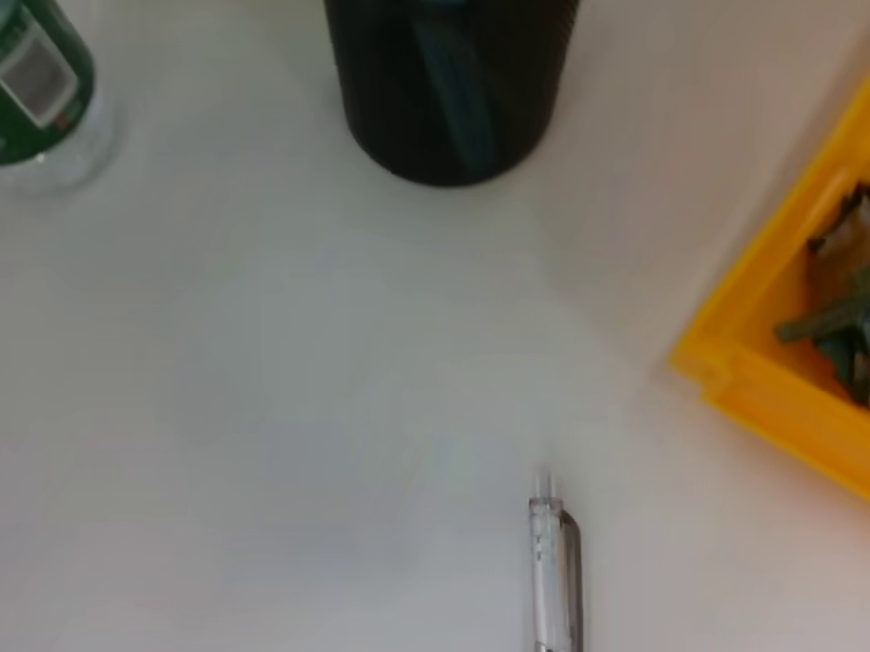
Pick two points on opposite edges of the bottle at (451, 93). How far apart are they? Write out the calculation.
Physical size: about 7.3 cm
Edge pixels: (343, 93), (556, 93)
Size in pixels = 556 - 343 = 213 px
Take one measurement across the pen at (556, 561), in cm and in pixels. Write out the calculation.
Physical size: about 1.5 cm
Edge pixels: (533, 562), (580, 560)
Size in pixels = sqrt((580 - 533)^2 + (562 - 560)^2) = 47 px
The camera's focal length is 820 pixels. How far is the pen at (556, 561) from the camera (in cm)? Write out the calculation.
Depth = focal length * physical size / size in pixels = 820 * 1.5 / 47 = 26.2 cm
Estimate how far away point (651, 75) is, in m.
0.320
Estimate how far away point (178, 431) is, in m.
0.278
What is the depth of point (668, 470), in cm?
27.5
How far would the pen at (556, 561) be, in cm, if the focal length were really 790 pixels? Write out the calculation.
Depth = focal length * physical size / size in pixels = 790 * 1.5 / 47 = 25.2 cm
